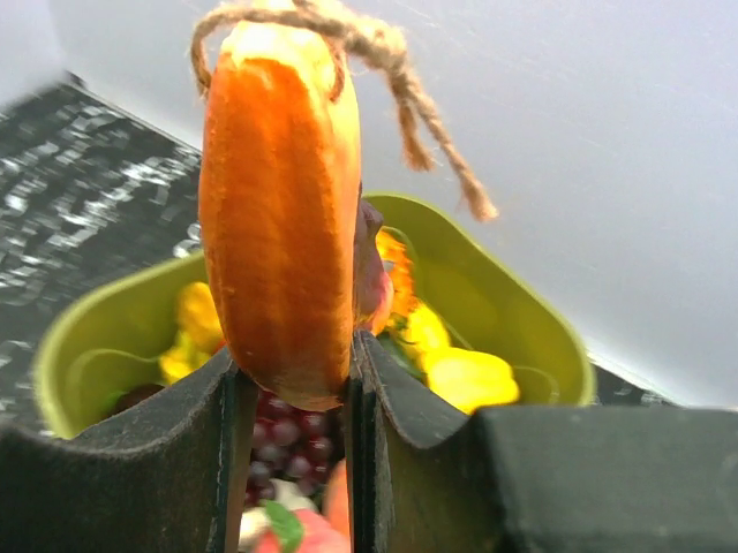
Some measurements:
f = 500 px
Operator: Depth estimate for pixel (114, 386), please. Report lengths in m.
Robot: 0.401
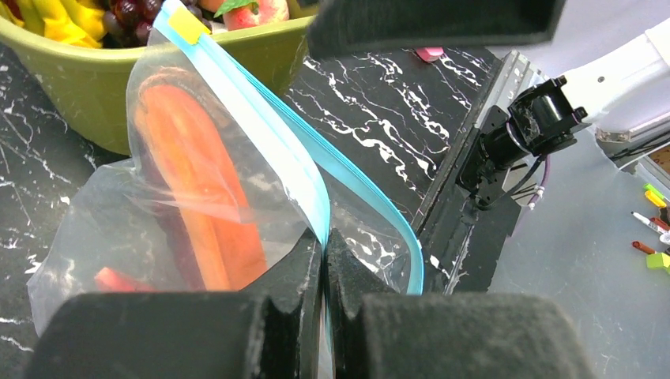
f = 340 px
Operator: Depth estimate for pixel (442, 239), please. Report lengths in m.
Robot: 0.452
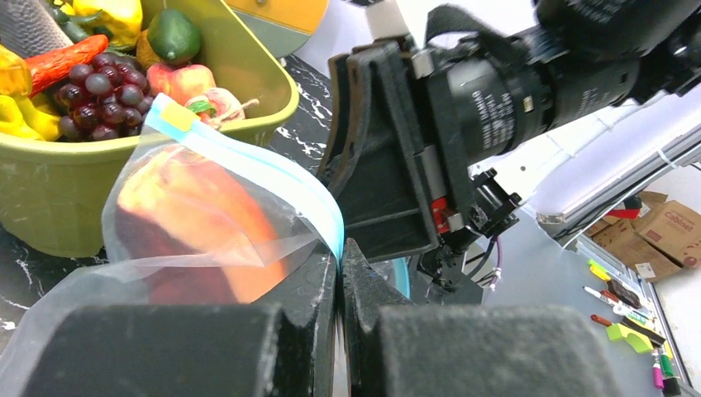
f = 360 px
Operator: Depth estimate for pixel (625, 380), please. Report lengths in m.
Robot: 0.588
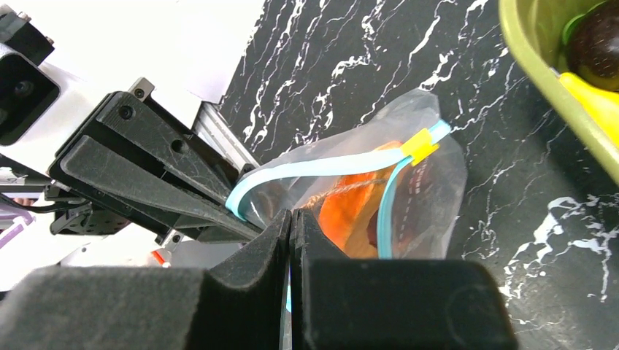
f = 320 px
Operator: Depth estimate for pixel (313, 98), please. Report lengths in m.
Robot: 0.497
